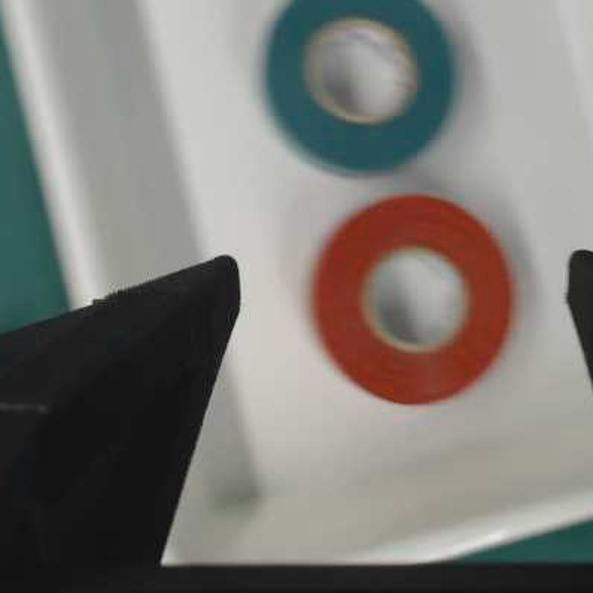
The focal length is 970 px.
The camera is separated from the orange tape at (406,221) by 13.4 in.
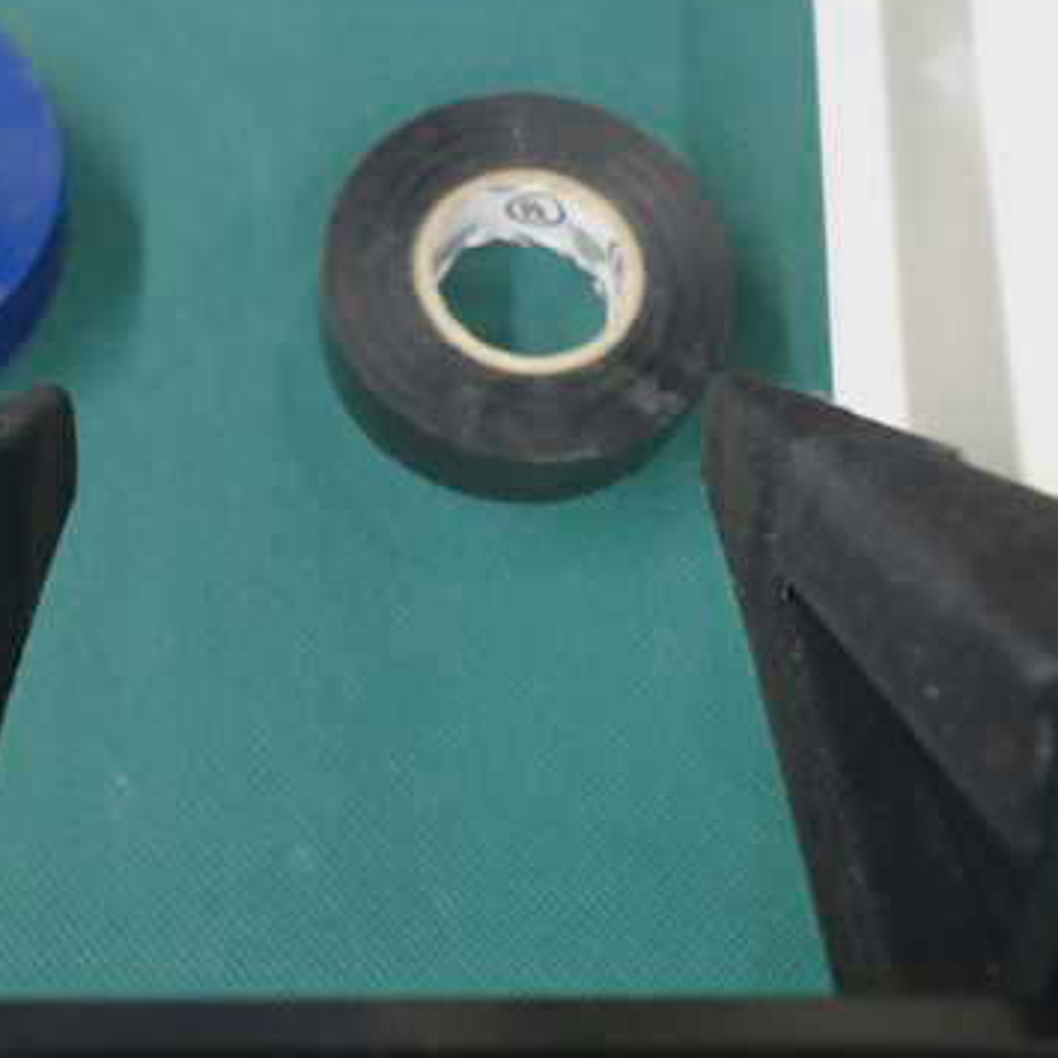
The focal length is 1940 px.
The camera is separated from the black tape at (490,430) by 11.6 in.
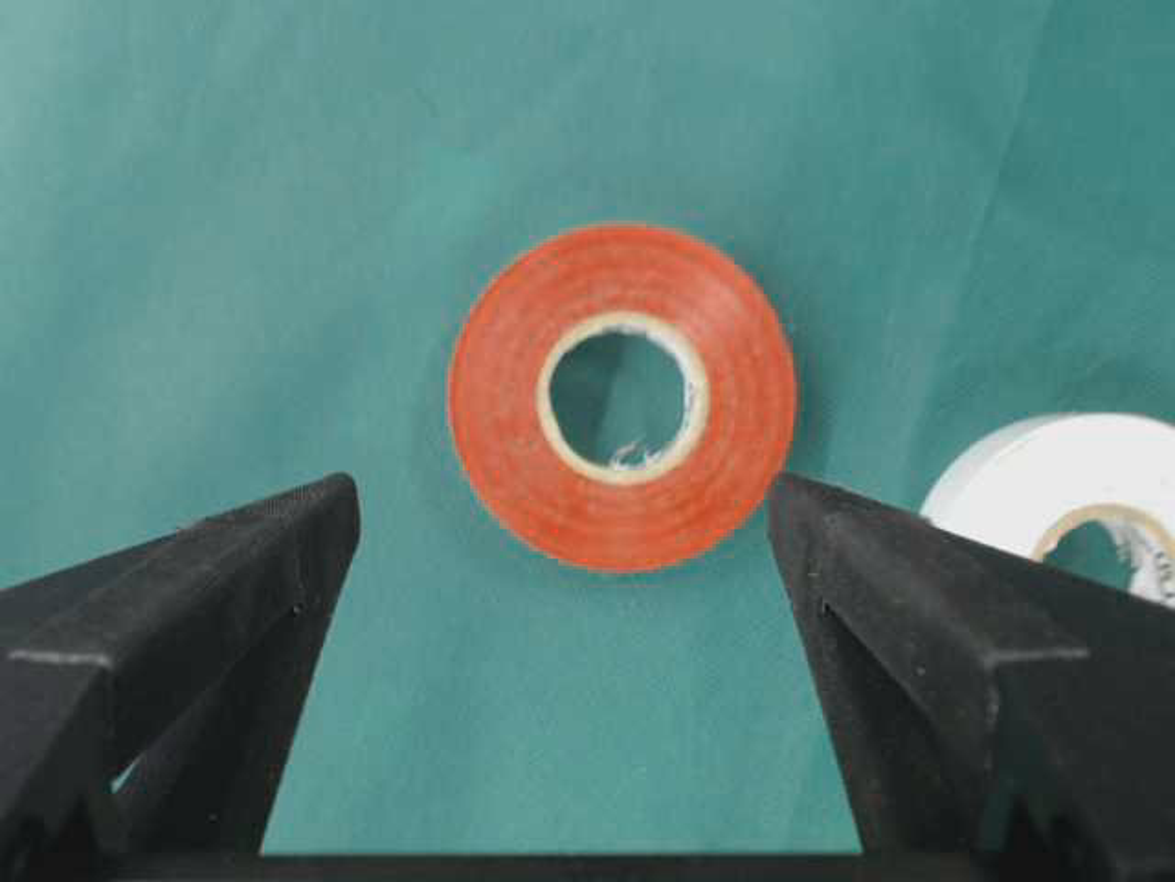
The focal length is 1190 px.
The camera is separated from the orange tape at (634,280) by 9.6 in.
